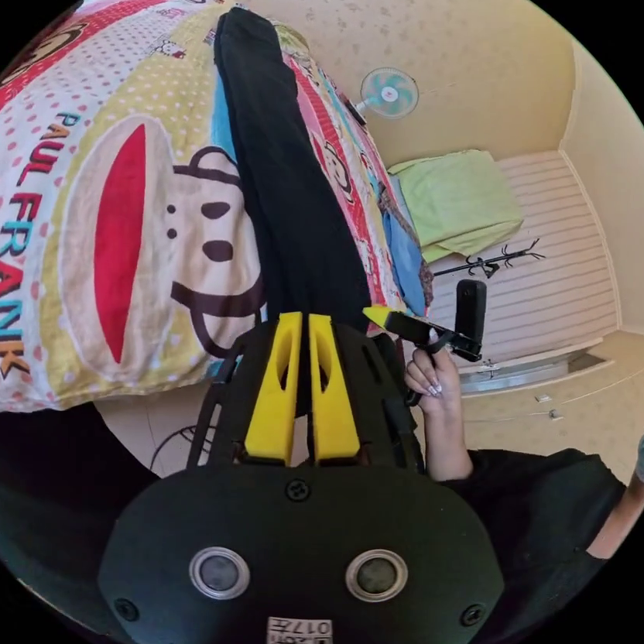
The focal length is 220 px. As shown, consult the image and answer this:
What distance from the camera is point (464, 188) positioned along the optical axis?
178.0 centimetres

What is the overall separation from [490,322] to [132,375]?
115.94 inches

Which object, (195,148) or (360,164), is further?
(360,164)

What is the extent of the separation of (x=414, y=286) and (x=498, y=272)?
212.2 centimetres

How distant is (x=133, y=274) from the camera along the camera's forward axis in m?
0.101

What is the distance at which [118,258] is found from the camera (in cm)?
9.2

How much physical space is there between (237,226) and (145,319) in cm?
11.0

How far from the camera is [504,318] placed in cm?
206.0

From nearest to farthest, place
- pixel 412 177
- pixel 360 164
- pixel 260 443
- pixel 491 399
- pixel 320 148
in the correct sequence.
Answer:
1. pixel 260 443
2. pixel 320 148
3. pixel 360 164
4. pixel 491 399
5. pixel 412 177

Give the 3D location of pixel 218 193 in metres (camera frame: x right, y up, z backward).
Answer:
(-0.092, 0.117, -0.164)

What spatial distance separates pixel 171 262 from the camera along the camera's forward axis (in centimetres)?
12.4

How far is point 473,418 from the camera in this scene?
115.7 cm

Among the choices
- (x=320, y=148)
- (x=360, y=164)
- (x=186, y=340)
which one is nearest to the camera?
(x=186, y=340)

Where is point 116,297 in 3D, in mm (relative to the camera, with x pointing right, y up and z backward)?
(-120, 14, -92)

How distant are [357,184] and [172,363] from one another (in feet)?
2.246

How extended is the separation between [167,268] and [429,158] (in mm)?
2839

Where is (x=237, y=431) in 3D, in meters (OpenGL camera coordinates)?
(-0.028, -0.036, -0.063)

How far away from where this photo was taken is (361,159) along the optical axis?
0.774 meters

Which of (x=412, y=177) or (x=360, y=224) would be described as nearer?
(x=360, y=224)

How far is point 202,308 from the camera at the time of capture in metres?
0.143

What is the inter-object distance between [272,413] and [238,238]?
0.156 metres

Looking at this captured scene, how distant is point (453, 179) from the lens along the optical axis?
5.933 feet

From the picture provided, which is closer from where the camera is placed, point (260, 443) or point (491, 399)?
point (260, 443)
